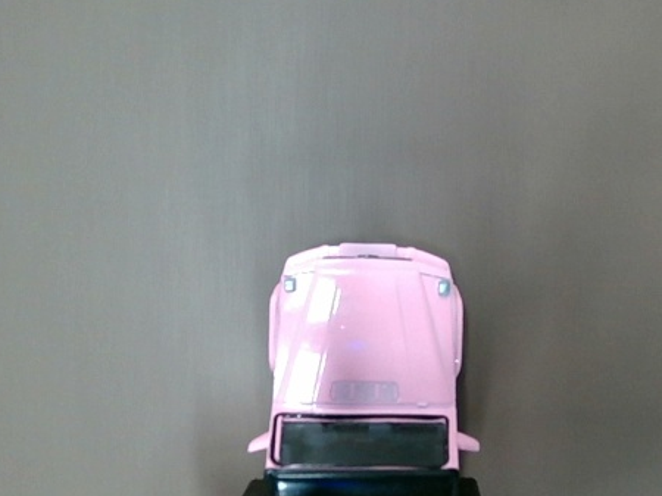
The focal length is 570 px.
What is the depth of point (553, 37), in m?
0.17
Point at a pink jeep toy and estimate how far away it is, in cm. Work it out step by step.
Position in the image: (365, 315)
Opposite edges: (363, 245), (363, 467)
Size in pixels = 467 - 245 = 222 px
True size ≈ 5.7 cm
Depth = focal length × true size / size in pixels = 570 × 5.7 / 222 = 14.6 cm
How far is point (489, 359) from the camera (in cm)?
17.1
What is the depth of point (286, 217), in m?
0.17
